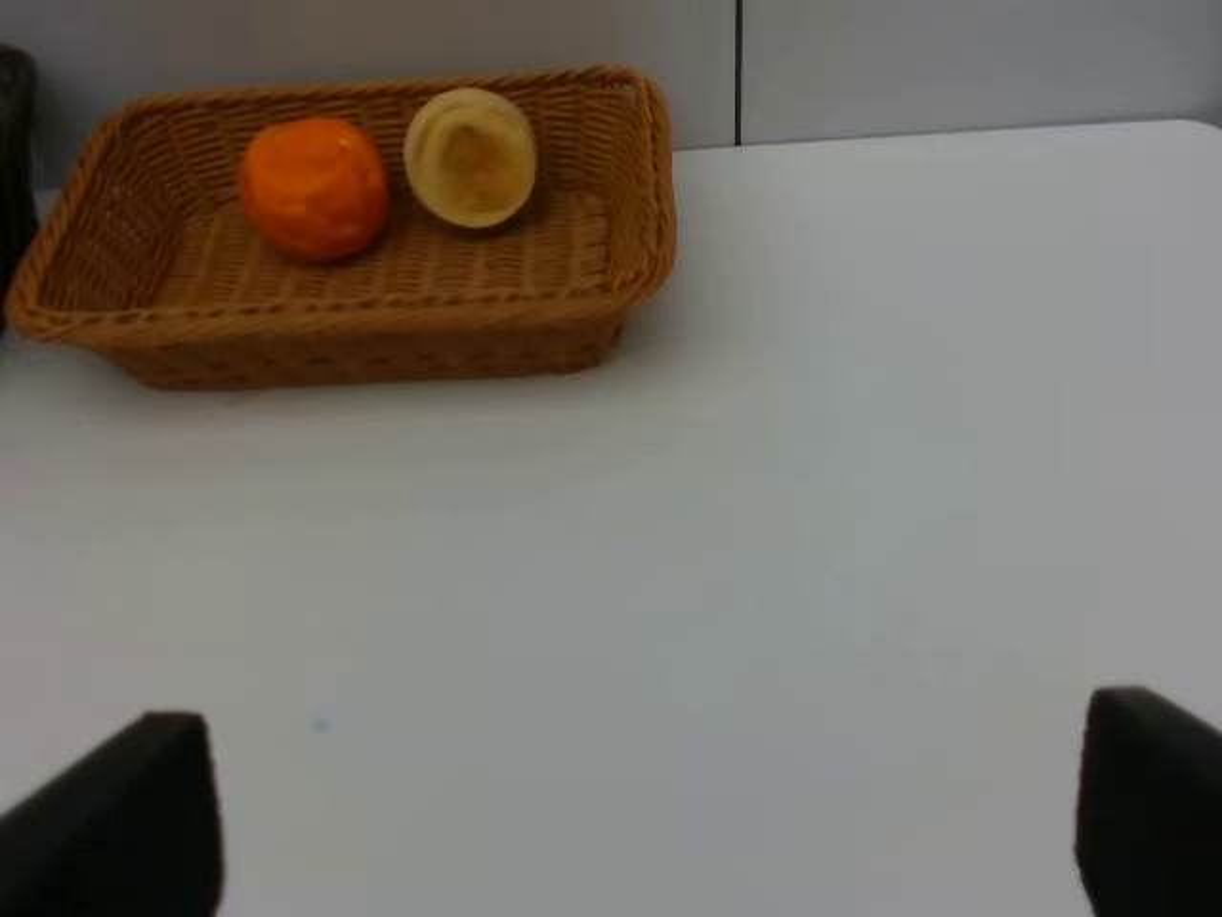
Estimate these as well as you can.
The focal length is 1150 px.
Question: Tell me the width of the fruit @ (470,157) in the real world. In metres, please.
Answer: 0.06

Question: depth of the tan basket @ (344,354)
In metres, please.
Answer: 0.51

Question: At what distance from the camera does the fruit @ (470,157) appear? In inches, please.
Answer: 22

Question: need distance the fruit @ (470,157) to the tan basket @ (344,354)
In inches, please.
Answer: 5

